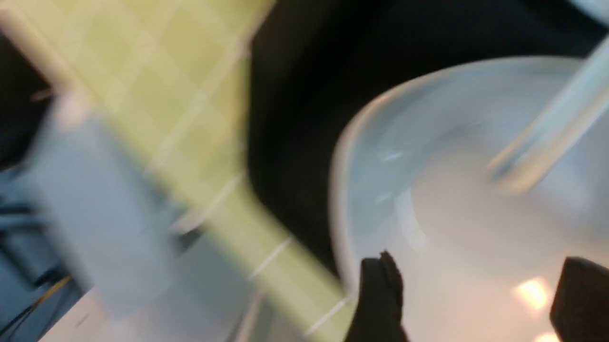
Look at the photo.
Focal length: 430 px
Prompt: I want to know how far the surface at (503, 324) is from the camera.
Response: 8.0 inches

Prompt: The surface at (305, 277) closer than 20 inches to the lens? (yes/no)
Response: yes

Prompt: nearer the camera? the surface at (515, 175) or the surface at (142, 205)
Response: the surface at (515, 175)

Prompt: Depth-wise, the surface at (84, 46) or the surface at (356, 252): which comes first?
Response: the surface at (356, 252)

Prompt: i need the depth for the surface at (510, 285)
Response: 7.9 inches

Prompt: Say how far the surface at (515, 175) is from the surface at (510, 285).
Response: 2.1 inches

